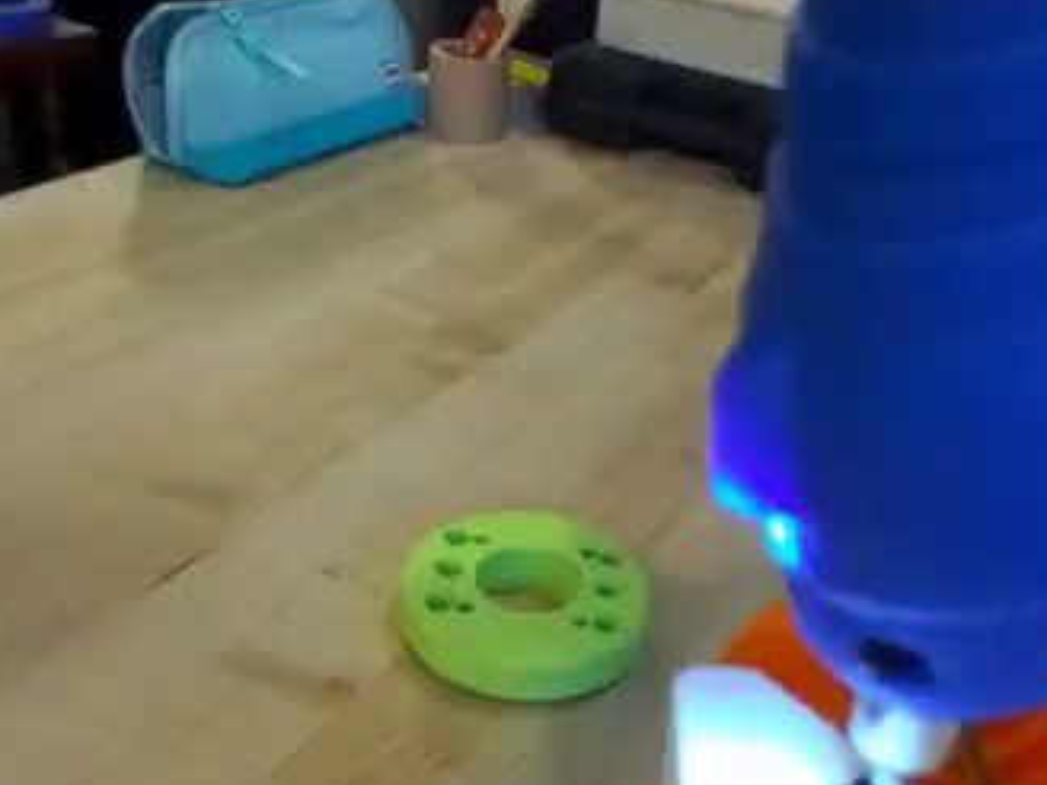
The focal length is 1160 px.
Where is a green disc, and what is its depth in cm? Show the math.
Location: (525, 591)
Opposite edges: (400, 606), (646, 606)
Size in pixels = 646 - 400 = 246 px
Actual size: about 8.6 cm
Distance from the camera = focal length * actual size / size in pixels = 1160 * 8.6 / 246 = 40.6 cm
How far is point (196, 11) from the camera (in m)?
0.703
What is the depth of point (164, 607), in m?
0.411
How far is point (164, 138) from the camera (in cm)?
72.4
